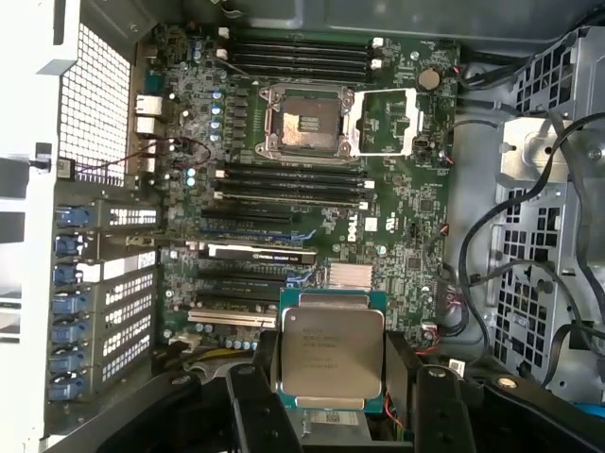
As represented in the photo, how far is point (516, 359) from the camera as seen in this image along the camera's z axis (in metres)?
0.342

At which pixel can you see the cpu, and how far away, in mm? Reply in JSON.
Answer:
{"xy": [330, 352], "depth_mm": 157}

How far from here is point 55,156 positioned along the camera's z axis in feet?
0.739

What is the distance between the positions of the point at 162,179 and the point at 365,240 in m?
0.212

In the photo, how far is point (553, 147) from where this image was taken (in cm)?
27.4

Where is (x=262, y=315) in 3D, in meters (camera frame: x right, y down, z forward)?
(-0.041, 0.084, 0.369)

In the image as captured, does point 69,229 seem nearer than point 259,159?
Yes

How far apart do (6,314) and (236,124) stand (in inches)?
12.46

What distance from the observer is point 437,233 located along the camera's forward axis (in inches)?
14.62

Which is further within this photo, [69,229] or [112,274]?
[112,274]

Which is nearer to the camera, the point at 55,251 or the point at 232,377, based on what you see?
the point at 232,377

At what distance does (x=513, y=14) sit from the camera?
321 mm

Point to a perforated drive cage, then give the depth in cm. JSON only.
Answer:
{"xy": [549, 235], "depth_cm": 31.1}

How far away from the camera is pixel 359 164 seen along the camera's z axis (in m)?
0.372

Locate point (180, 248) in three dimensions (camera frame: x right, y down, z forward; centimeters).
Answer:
(-12.4, 1.8, 37.7)

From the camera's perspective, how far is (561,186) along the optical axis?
29.8 centimetres

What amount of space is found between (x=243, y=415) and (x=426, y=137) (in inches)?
13.50

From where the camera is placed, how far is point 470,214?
38.9cm

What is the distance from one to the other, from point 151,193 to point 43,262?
153 millimetres
